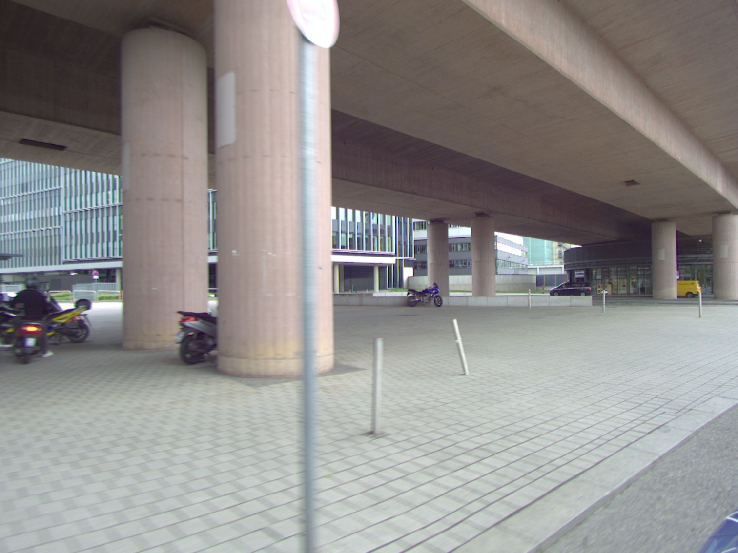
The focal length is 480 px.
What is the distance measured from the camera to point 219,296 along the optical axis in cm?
791

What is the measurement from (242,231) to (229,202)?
0.53 m

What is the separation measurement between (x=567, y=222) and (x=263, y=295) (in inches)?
2057

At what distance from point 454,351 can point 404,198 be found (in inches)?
1067

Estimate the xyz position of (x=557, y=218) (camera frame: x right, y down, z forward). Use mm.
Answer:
(19905, -5947, 52008)

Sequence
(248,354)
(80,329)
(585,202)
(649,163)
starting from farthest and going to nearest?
(585,202), (649,163), (80,329), (248,354)

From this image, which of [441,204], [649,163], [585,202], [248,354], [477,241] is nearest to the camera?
[248,354]

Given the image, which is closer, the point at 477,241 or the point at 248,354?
the point at 248,354

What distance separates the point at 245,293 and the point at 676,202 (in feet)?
141

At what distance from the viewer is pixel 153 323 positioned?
427 inches

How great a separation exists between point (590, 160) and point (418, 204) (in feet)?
49.0

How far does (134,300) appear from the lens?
1089 cm

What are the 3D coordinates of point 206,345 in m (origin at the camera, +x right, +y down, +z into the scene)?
(-2.95, 1.21, 8.66)

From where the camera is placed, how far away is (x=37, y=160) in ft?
76.3

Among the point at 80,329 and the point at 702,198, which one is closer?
the point at 80,329

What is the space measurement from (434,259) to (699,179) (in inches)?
810

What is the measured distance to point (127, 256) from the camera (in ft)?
36.2

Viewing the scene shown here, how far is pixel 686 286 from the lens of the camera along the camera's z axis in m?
57.4

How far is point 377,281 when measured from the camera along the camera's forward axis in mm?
77671

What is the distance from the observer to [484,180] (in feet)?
134

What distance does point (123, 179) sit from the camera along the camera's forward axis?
11.1m

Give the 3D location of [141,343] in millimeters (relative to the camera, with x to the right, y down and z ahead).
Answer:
(-5175, 1462, 10839)

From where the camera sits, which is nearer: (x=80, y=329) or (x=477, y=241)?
(x=80, y=329)
